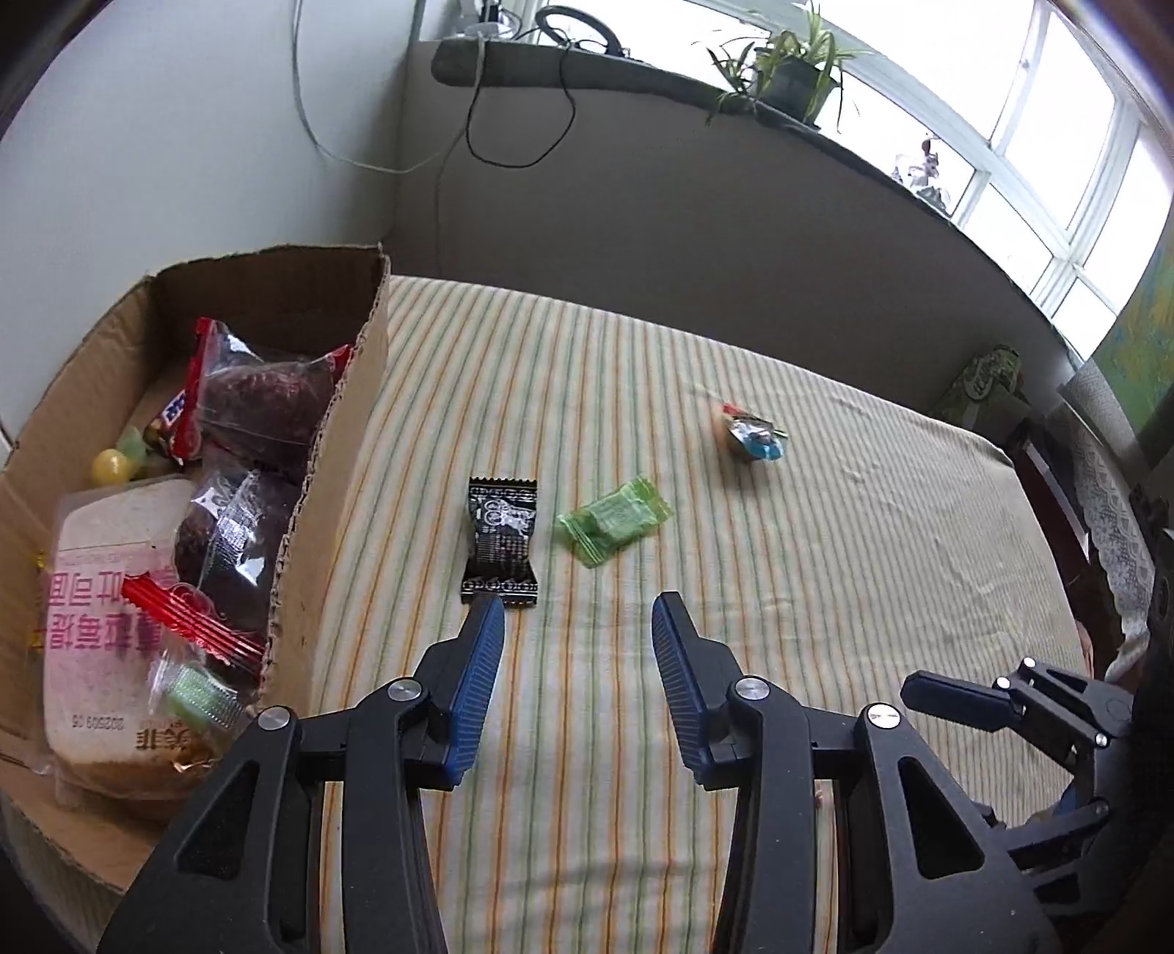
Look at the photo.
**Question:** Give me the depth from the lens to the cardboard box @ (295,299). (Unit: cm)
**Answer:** Approximately 18.8 cm.

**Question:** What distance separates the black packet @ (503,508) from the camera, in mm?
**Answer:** Depth: 176 mm.

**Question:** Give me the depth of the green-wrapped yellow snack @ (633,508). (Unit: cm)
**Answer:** 19.5 cm from the camera.

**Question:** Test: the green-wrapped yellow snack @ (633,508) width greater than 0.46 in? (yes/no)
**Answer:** yes

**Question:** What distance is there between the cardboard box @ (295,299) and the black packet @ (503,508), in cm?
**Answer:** 16.1 cm or so.

